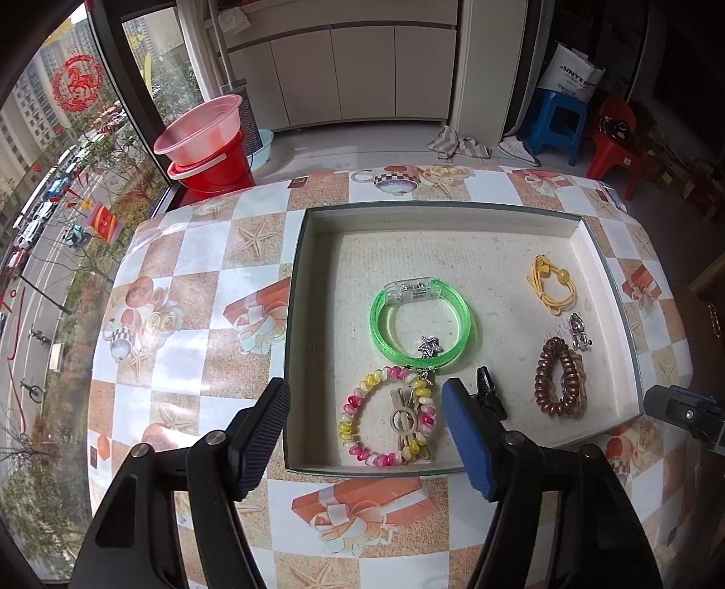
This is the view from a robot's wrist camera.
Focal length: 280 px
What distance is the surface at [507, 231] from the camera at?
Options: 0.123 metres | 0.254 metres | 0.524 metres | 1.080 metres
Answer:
0.254 metres
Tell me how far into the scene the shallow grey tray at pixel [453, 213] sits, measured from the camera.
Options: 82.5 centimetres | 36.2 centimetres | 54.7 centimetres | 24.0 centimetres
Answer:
24.0 centimetres
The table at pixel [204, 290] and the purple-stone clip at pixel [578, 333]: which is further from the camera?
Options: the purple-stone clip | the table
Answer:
the table
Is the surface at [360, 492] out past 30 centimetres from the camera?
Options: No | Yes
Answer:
No
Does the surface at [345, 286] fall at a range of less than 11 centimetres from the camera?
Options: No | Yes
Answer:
No
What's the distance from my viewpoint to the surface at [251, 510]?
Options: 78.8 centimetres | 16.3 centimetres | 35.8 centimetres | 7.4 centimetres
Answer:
16.3 centimetres
